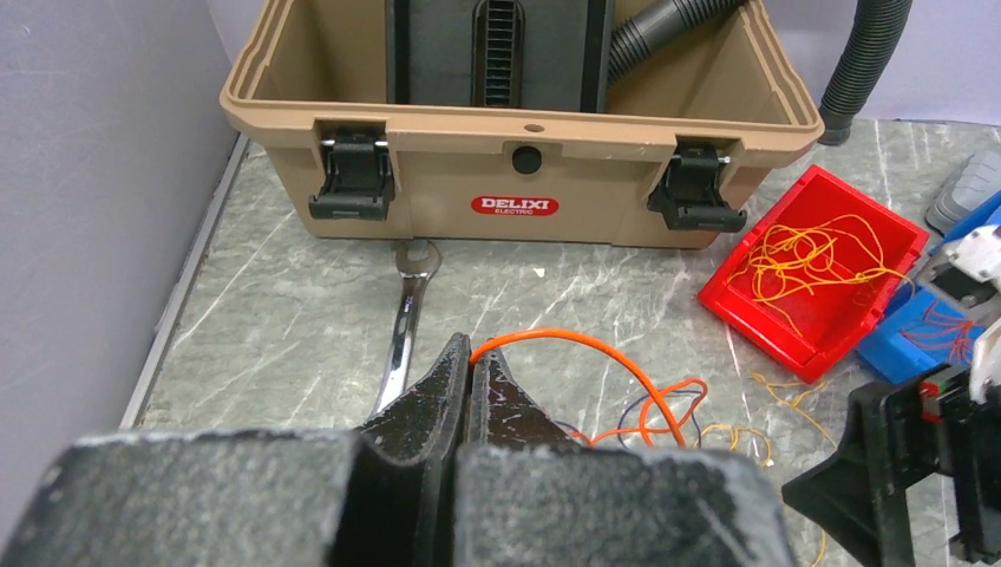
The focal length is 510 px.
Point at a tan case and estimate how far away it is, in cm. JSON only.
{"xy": [718, 93], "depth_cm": 51.6}
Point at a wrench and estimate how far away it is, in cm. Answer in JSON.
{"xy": [418, 271], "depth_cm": 49.3}
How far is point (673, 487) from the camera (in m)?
0.032
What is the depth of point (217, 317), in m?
0.459
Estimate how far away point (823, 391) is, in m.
0.457
